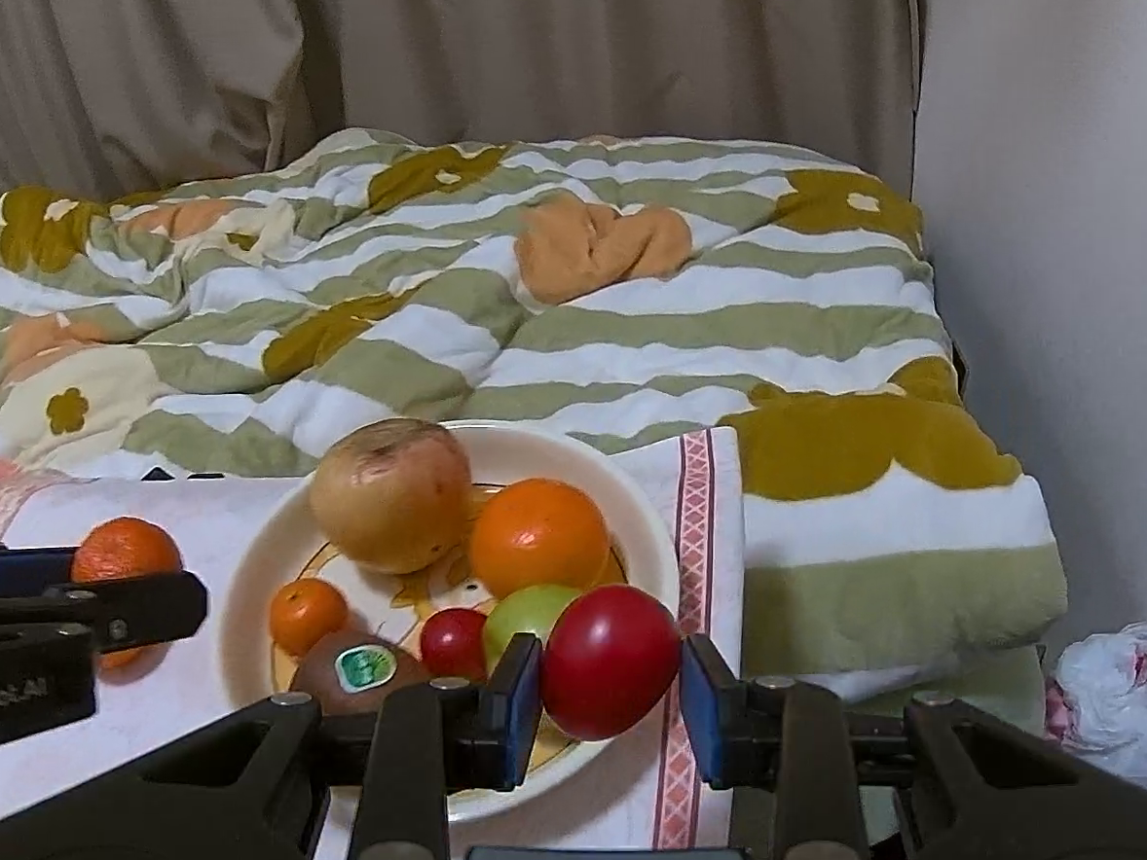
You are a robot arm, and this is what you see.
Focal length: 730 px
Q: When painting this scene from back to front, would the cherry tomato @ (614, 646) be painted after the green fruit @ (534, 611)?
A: yes
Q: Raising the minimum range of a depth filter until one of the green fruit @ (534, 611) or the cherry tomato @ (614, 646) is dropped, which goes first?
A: the cherry tomato
